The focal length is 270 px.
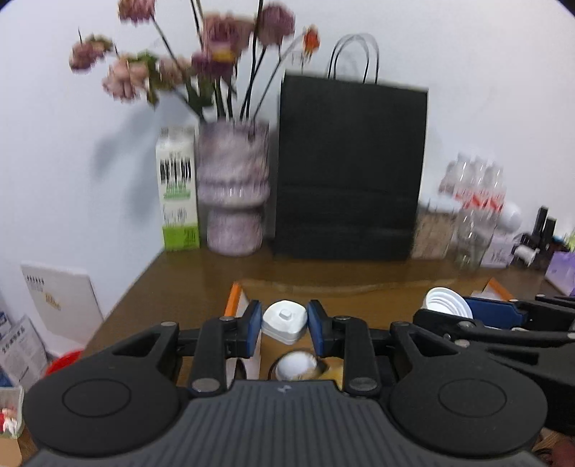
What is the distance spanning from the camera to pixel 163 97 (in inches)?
18.77

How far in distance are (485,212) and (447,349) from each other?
0.610m

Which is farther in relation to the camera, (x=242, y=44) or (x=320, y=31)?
(x=320, y=31)

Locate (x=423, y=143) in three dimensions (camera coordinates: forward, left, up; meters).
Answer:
(0.395, -0.237, 0.165)

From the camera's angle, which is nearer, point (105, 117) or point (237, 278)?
point (237, 278)

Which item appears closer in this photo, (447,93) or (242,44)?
(242,44)

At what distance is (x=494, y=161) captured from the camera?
0.494 meters

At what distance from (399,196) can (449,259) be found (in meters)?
0.198

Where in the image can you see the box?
(233,298)

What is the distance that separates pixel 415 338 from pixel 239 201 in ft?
1.269

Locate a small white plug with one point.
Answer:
[284,321]

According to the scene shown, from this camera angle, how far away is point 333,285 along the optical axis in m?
0.416

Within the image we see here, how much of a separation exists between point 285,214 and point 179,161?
8.40 inches

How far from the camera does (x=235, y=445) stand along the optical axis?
0.039 m

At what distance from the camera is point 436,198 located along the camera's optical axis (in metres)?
0.467

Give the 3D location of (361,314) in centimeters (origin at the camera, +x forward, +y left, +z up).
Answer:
(29.2, -8.7, -8.5)

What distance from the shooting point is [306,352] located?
249 mm

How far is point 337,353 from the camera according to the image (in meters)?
0.096

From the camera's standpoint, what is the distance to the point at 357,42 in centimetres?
42.6

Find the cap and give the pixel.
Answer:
(445, 302)
